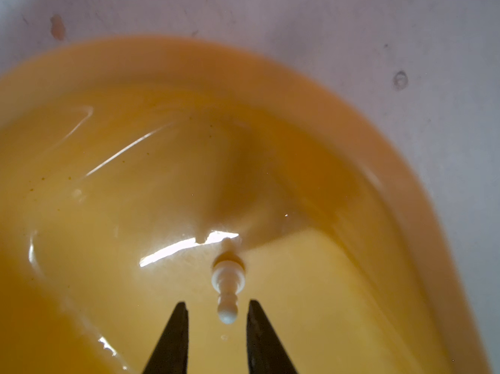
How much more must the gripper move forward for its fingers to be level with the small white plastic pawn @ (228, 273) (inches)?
0.8 in
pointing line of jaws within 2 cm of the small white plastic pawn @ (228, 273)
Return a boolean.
True
